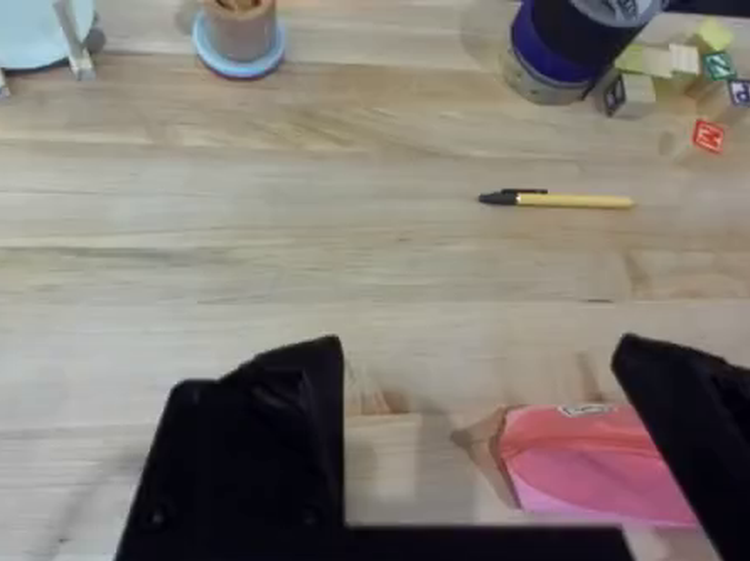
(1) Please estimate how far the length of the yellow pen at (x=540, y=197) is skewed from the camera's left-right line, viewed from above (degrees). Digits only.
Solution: 5
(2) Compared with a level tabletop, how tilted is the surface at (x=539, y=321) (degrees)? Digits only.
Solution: 0
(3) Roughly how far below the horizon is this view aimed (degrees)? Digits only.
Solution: 67
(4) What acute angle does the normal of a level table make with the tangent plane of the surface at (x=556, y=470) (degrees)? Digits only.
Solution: 23
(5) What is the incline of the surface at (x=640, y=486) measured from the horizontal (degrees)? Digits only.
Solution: 63
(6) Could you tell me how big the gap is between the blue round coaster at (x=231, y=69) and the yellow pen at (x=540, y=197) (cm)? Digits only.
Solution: 21
